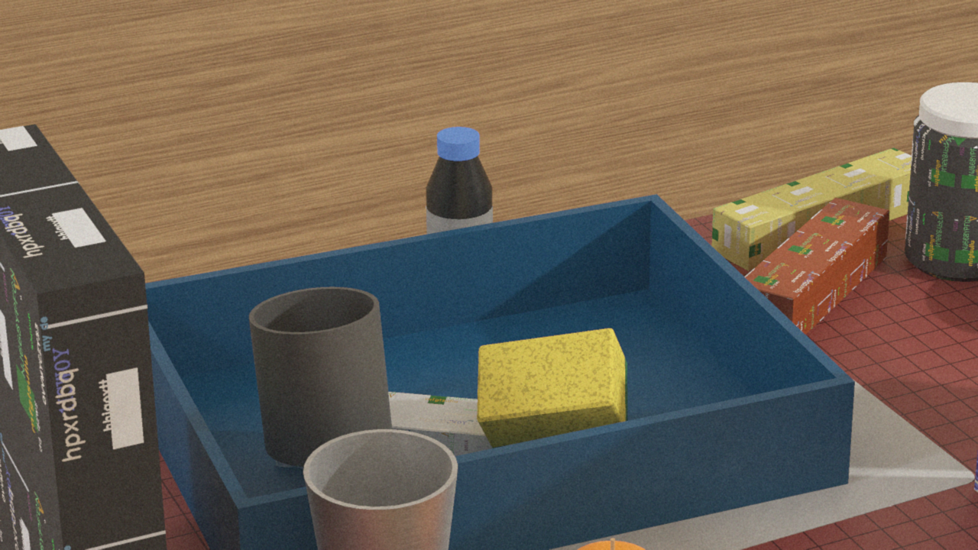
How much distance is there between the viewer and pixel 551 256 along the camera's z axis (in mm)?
1782

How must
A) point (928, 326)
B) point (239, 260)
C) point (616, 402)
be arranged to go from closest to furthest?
1. point (616, 402)
2. point (928, 326)
3. point (239, 260)

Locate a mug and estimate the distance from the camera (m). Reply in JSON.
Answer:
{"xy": [318, 369], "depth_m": 1.490}

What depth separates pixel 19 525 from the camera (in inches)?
53.45

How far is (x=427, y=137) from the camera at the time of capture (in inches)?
161.32

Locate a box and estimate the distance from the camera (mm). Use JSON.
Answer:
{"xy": [802, 199], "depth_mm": 1881}

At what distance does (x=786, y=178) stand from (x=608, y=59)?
0.57 meters

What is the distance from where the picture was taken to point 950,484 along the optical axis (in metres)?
1.58

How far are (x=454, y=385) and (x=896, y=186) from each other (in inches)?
16.97

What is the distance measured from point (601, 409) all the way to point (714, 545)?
4.29 inches

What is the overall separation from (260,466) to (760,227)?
45.4 cm

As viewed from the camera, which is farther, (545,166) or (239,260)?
(545,166)

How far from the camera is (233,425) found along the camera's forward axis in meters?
1.65

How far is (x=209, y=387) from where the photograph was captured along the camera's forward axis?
169.9 centimetres

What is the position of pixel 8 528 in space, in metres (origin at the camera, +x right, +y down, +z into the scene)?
(-0.270, 0.143, 1.392)

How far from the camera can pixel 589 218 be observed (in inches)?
70.07

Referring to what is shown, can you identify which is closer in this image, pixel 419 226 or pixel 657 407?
pixel 657 407

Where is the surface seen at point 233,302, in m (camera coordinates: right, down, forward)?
(-0.176, 0.019, 1.704)

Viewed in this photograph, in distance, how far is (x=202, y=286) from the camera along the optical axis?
1689mm
